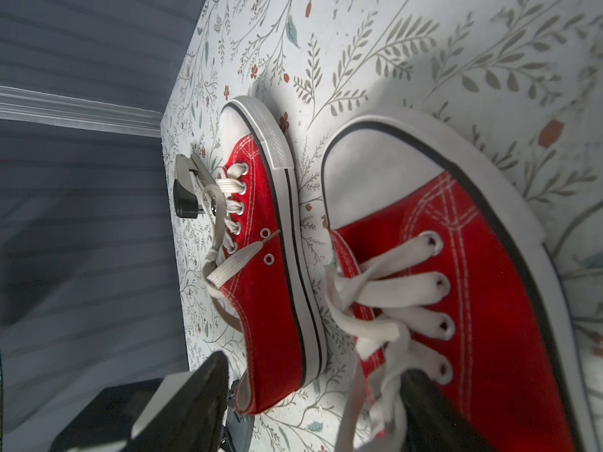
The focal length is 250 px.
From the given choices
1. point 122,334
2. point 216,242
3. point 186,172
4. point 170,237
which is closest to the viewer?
point 216,242

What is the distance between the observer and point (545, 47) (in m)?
0.096

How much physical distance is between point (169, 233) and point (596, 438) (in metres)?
0.739

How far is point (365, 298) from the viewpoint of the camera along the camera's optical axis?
0.121 metres

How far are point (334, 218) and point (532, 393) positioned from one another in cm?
11.0

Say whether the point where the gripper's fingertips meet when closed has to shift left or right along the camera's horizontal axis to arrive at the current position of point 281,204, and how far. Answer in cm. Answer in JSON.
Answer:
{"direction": "left", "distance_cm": 2.1}

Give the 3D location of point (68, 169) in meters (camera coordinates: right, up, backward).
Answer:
(-0.513, 0.117, -0.578)

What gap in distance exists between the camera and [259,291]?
0.193 m

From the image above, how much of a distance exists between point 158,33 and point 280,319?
0.517m

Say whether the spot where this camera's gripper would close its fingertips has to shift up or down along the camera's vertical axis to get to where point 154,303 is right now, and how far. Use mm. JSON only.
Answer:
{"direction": "down", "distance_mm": 125}

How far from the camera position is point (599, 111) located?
0.086 m

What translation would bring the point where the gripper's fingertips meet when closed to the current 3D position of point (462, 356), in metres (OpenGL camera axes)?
(0.060, 0.000, -0.004)

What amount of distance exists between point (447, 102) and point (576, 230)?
75 millimetres

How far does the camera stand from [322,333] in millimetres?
214

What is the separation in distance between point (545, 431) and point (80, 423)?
0.161 meters

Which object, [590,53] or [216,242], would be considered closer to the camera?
[590,53]

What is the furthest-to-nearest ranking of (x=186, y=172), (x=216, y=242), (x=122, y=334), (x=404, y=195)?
1. (x=122, y=334)
2. (x=186, y=172)
3. (x=216, y=242)
4. (x=404, y=195)

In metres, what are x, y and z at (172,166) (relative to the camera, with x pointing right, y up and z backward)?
(-0.291, 0.126, -0.586)

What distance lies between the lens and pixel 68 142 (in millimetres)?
585

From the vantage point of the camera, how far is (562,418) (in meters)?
0.085

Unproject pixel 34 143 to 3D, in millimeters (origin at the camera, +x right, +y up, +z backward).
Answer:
(-559, 162, -553)

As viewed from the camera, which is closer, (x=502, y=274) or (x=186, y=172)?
(x=502, y=274)

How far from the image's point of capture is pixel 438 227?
0.106m

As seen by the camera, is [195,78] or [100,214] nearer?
[195,78]

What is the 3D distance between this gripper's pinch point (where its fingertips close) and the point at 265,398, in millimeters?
119

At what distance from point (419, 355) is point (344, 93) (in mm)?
158

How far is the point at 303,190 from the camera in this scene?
225 millimetres
